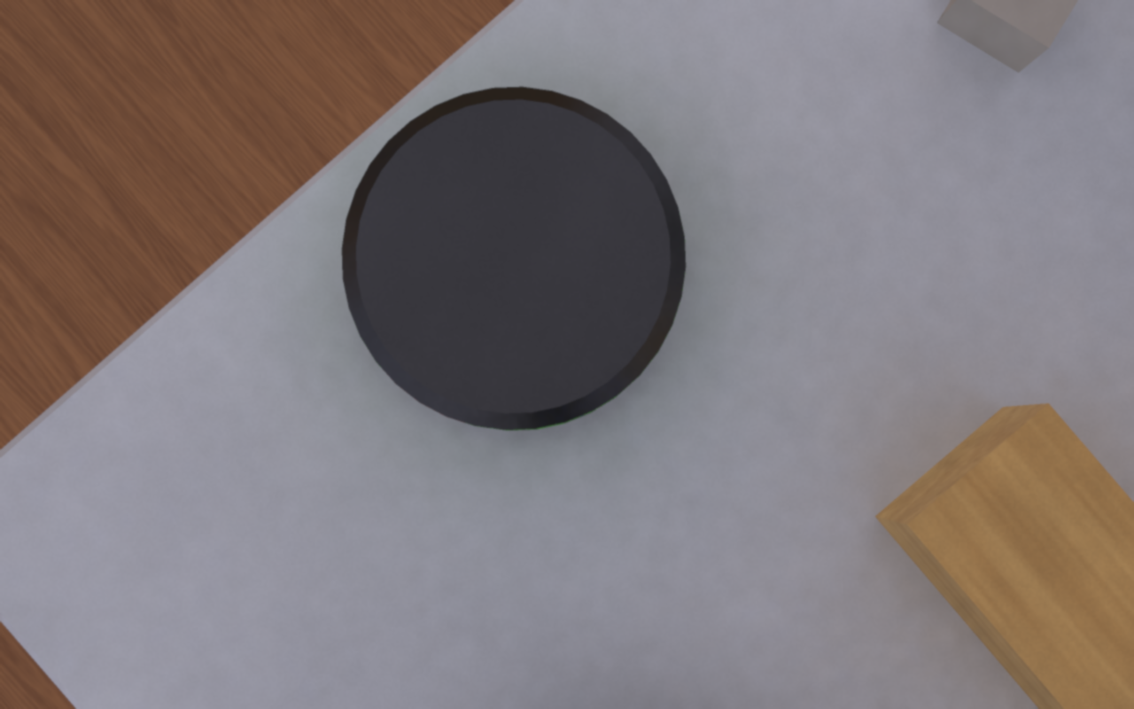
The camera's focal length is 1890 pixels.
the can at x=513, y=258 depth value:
46.2 cm
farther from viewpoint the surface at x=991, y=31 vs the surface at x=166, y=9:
the surface at x=166, y=9
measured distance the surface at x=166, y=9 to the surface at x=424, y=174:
90.5 cm
